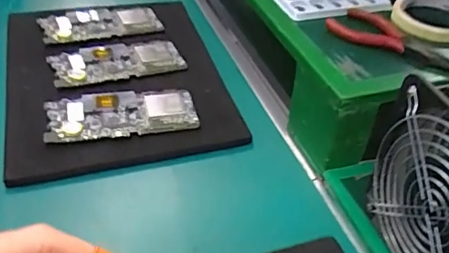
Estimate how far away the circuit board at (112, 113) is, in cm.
52.2
